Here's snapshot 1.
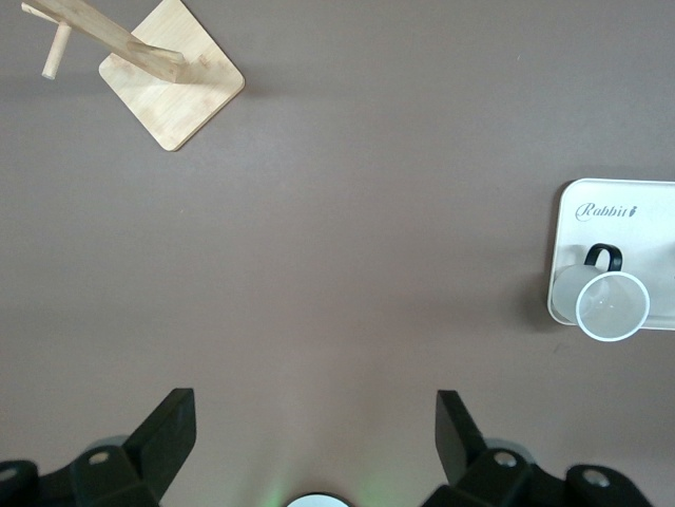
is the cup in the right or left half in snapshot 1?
right
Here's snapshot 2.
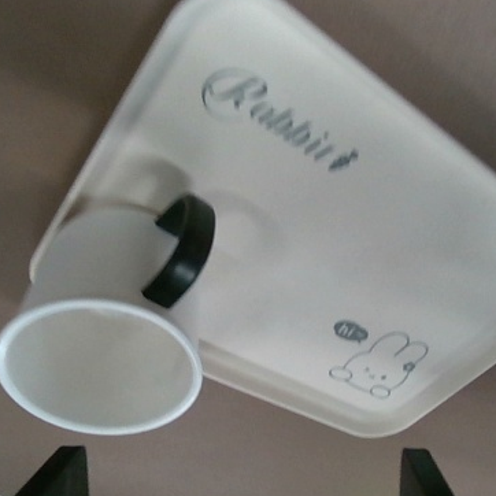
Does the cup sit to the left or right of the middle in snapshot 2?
left
